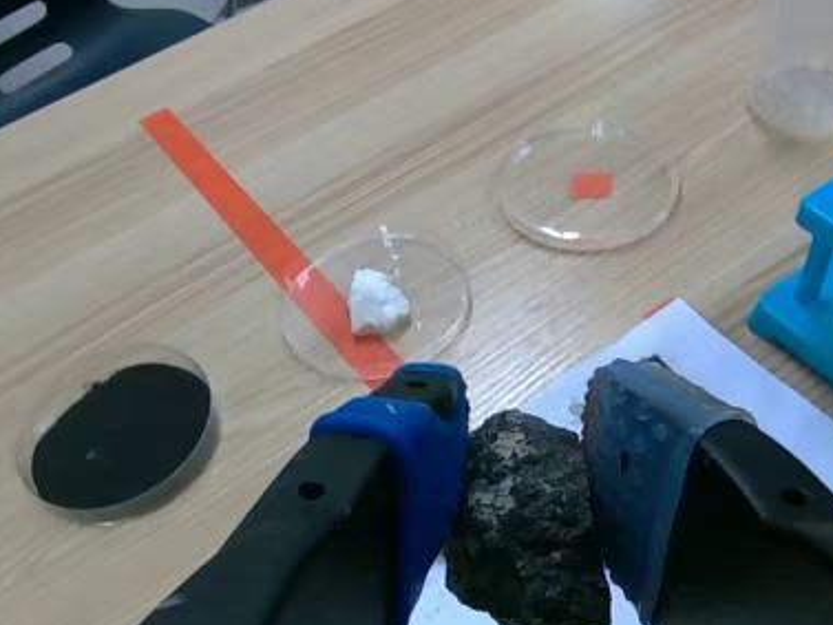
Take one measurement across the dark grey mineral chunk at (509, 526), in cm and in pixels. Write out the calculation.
Actual size: about 2.2 cm
Edges: (456, 526), (593, 526)
Size in pixels = 593 - 456 = 137 px
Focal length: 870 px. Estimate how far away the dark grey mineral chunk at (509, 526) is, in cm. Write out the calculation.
Distance = focal length * actual size / size in pixels = 870 * 2.2 / 137 = 14.0 cm
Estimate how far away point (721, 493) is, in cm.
10.4
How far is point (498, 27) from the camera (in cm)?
54.4
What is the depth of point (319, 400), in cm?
38.8
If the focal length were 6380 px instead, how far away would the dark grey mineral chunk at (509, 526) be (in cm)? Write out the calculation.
Distance = focal length * actual size / size in pixels = 6380 * 2.2 / 137 = 102.5 cm
